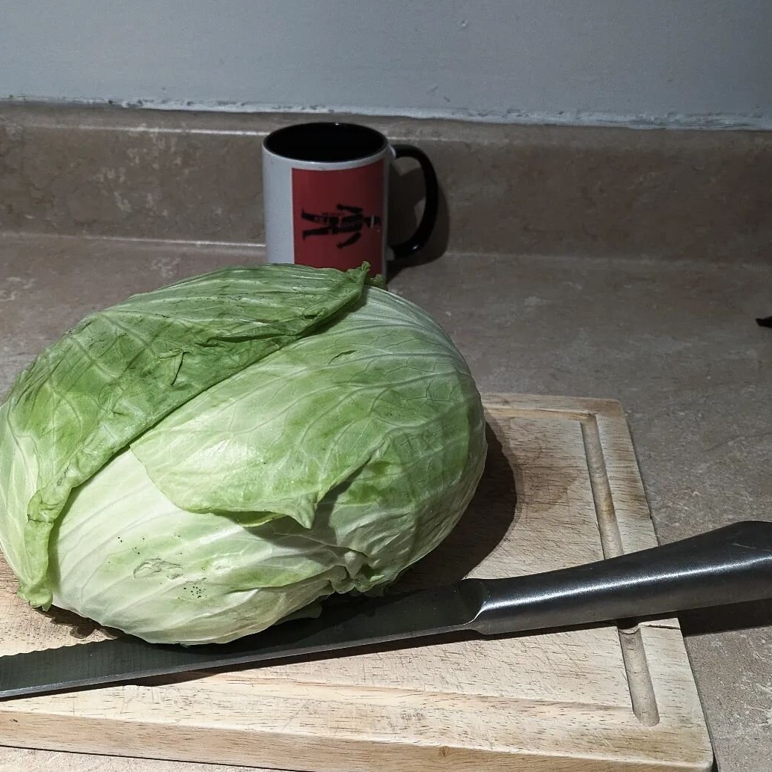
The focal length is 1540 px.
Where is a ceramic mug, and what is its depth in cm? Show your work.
Location: (337, 196)
Edges: (262, 173), (432, 227)
Size in pixels = √((432 − 262)² + (227 − 173)²) = 178 px
Real size ≈ 10.4 cm
Depth = focal length × real size / size in pixels = 1540 × 10.4 / 178 = 90.0 cm
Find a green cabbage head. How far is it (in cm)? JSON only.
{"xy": [231, 454], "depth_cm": 56.9}
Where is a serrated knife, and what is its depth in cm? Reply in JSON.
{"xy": [429, 619], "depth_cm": 61.9}
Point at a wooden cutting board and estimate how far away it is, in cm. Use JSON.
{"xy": [351, 698], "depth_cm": 59.7}
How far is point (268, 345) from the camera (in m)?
0.601
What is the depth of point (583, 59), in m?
0.933
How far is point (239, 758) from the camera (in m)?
0.590
